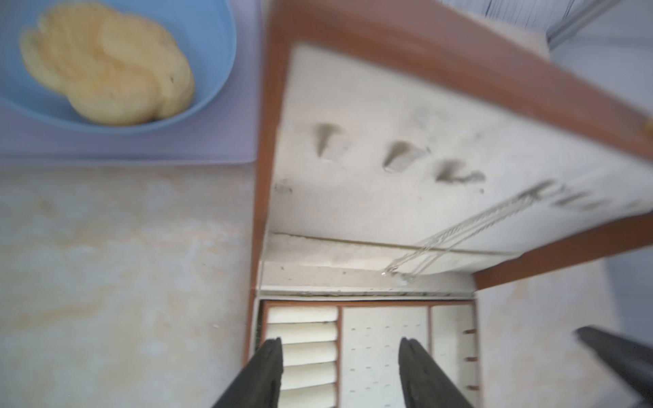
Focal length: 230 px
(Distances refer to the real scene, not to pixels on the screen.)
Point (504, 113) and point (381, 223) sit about 0.073 metres from each other.
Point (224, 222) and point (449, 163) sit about 0.197 metres from each other.
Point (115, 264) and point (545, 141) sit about 0.271 metres from each other.
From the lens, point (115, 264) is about 0.182 metres away.
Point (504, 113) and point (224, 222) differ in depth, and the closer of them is point (504, 113).
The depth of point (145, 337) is 0.182 metres.
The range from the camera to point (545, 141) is 0.071 metres.
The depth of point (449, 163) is 0.081 metres.
